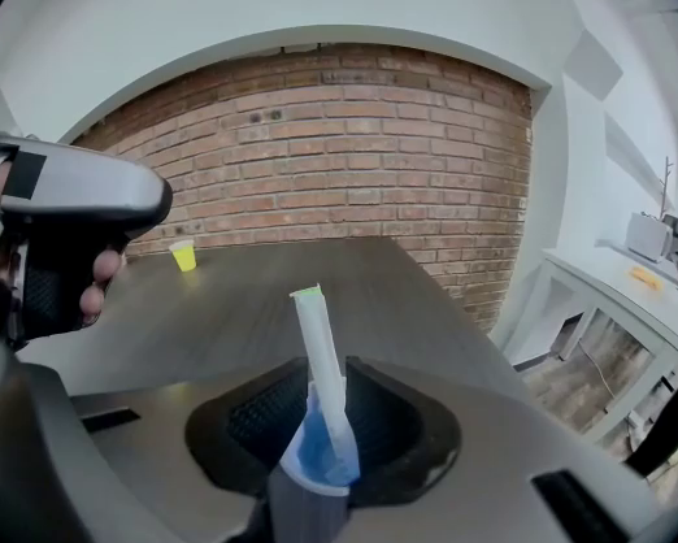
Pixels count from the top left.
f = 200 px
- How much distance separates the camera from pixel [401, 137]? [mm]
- approximately 565 mm
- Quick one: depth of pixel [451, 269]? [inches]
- approximately 31.1 in
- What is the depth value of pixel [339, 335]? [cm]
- approximately 28.2 cm
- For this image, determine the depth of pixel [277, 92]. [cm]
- approximately 47.4 cm
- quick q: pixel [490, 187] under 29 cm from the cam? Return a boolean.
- false
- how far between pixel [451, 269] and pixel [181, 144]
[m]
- approximately 1.173 m
